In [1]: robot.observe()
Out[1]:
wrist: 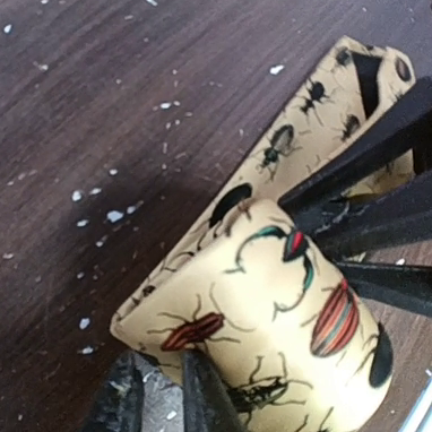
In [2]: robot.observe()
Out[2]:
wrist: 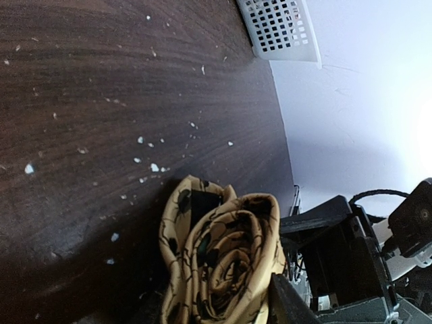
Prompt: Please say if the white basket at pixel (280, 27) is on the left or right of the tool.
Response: Right

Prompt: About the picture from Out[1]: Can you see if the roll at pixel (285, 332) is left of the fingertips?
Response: No

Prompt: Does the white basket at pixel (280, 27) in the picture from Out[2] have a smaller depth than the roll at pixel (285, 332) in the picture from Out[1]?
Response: No

